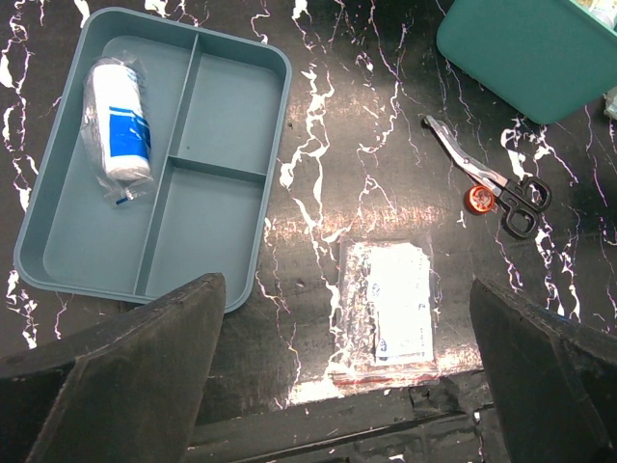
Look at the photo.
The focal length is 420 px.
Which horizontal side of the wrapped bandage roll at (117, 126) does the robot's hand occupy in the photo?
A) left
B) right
B
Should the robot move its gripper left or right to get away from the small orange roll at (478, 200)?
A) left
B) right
A
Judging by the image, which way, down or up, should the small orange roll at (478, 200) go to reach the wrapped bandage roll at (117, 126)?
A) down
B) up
B
